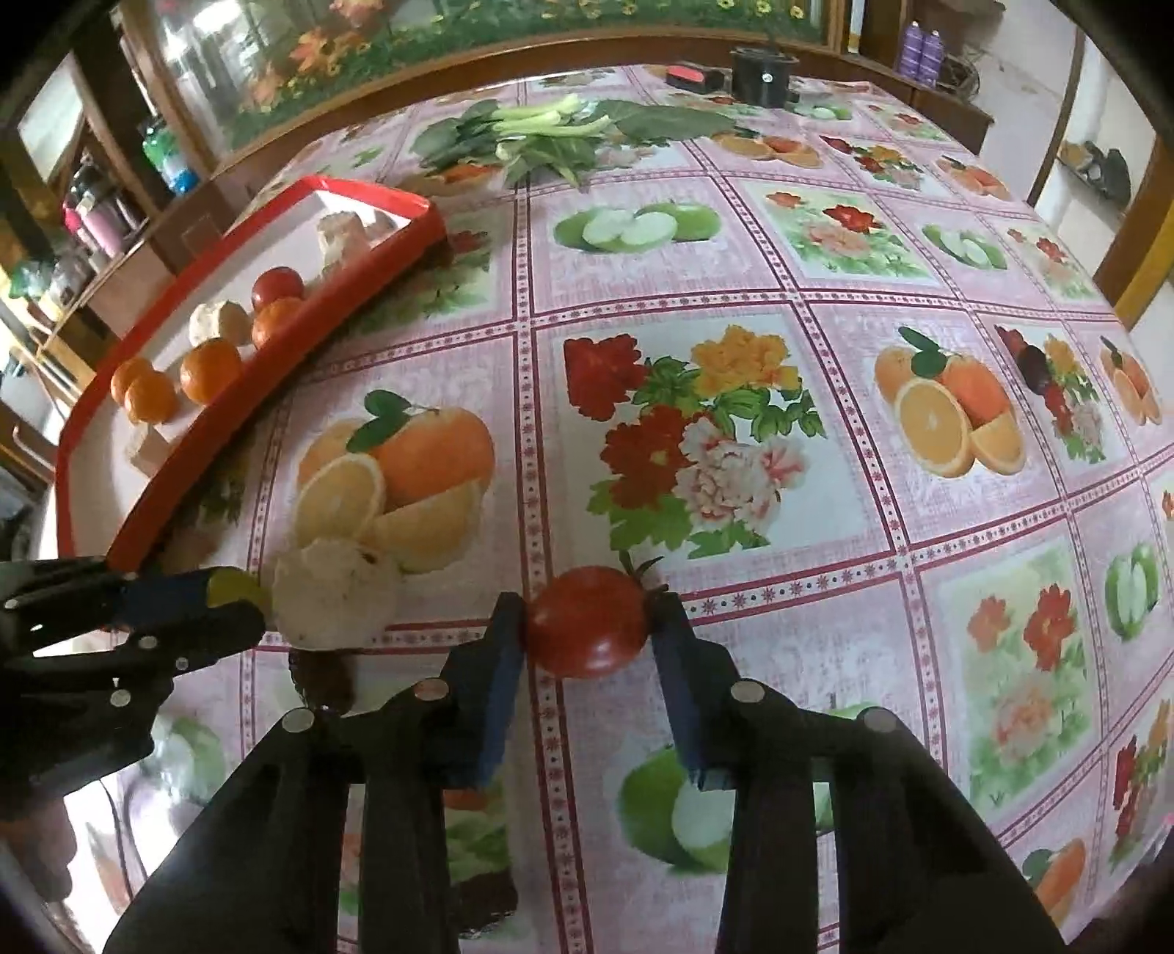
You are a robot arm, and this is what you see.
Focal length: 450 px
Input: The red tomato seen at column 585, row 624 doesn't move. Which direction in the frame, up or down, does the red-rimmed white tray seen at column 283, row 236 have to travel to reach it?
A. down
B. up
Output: A
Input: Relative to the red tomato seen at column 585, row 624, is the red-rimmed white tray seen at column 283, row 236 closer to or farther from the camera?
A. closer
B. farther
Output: B
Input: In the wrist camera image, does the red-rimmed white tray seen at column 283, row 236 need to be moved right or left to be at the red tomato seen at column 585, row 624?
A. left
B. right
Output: B
